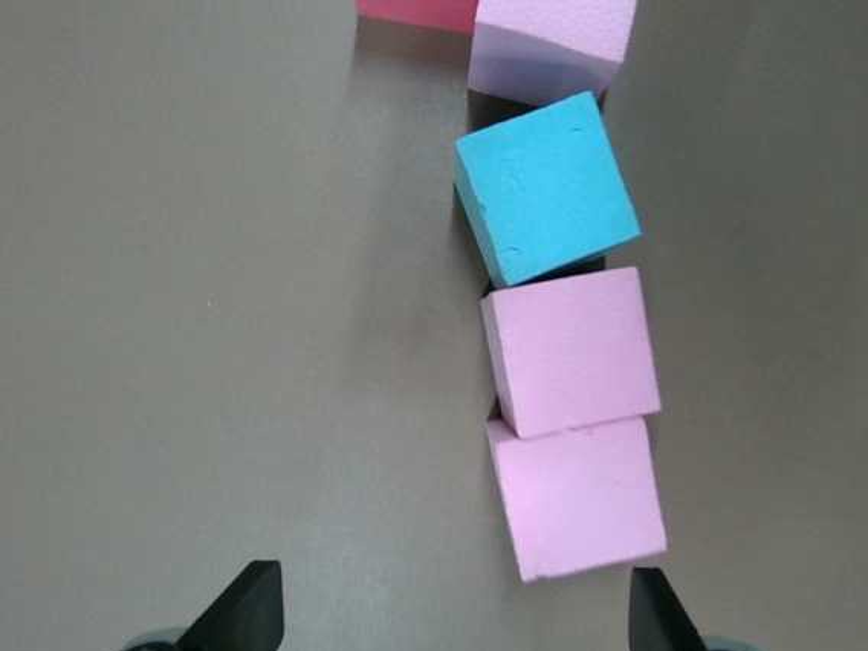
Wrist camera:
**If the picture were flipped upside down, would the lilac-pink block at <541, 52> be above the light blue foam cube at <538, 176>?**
No

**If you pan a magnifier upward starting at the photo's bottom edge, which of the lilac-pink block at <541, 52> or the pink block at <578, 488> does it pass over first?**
The pink block

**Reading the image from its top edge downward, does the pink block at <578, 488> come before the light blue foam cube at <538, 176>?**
No

